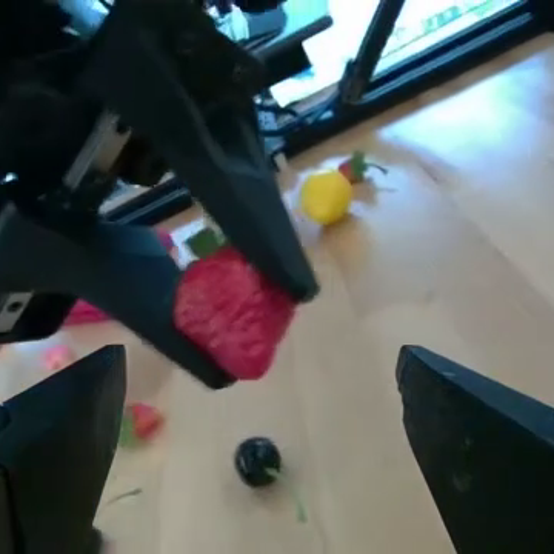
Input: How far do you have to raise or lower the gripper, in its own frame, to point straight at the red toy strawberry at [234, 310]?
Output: Up: 0.01 m
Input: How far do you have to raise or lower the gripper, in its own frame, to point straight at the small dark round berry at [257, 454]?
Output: Down: 0.12 m
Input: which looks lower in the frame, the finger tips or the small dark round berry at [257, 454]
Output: The small dark round berry at [257, 454]
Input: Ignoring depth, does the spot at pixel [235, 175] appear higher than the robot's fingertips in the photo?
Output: Yes
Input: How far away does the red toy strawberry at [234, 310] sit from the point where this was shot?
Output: Approximately 0.12 m
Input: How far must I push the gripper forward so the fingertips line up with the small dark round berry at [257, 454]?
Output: Approximately 0.12 m
